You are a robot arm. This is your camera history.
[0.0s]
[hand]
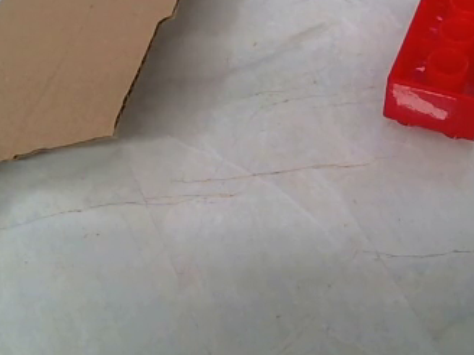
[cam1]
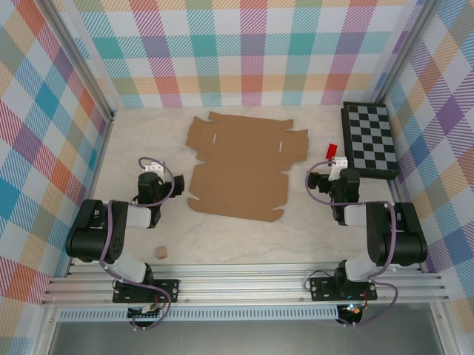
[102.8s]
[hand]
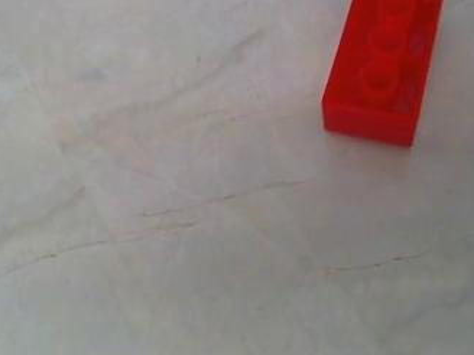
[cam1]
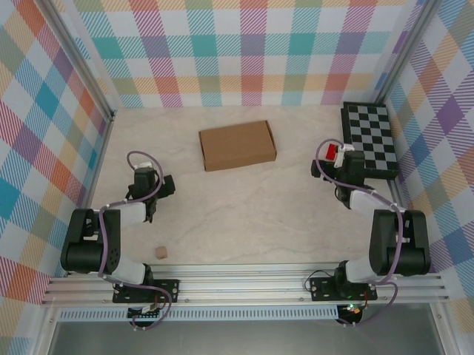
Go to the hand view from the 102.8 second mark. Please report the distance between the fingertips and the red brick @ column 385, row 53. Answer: About 13.0 cm.
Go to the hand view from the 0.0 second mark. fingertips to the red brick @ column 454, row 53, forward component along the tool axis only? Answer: About 11.0 cm.
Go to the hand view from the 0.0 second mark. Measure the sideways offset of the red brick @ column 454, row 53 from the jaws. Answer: Right by 6.8 cm.
